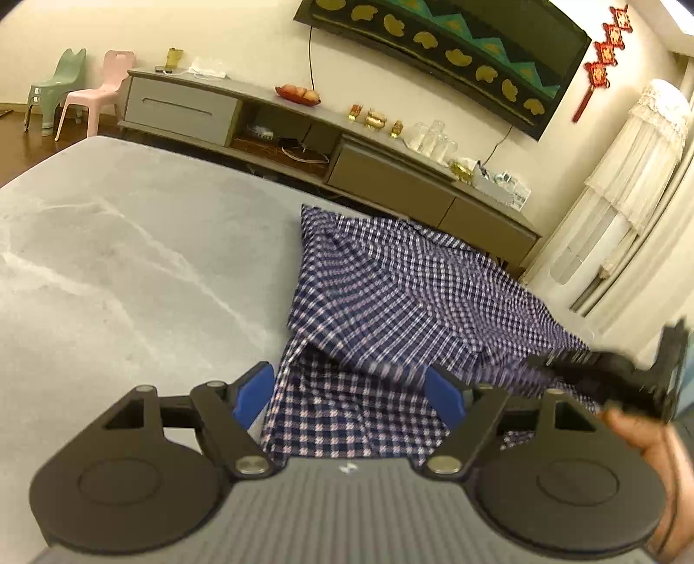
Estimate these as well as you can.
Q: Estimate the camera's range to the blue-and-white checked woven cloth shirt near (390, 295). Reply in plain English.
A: From the viewpoint of this photo, the blue-and-white checked woven cloth shirt near (390, 295) is 38.4 cm away.
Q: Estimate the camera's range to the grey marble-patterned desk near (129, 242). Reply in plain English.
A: In camera coordinates, the grey marble-patterned desk near (129, 242) has a depth of 28.8 cm.
